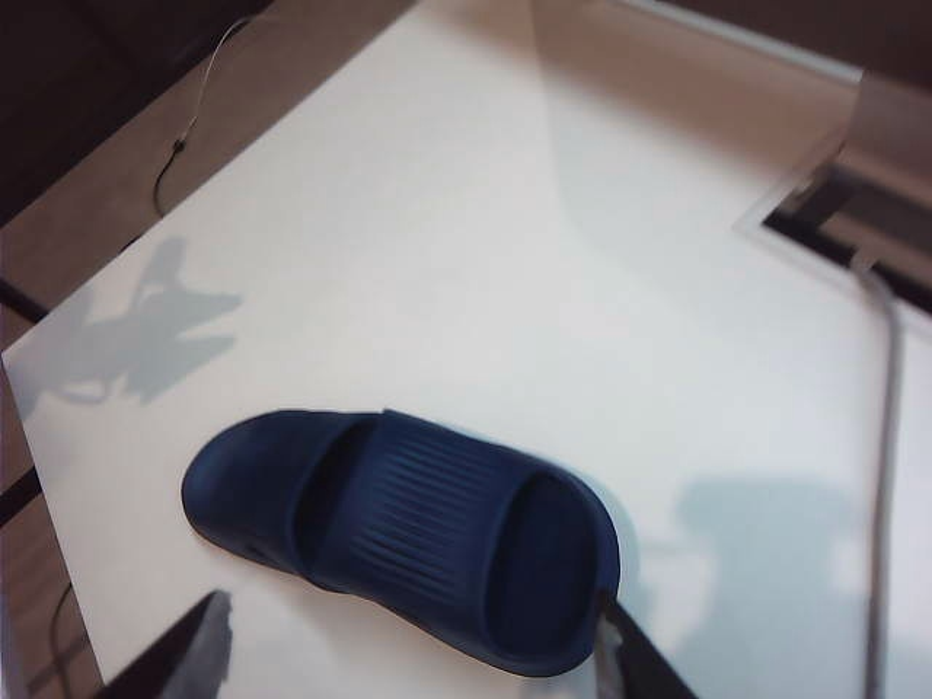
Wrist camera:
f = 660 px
[INFO] end effector to the slipper axial: 185 mm
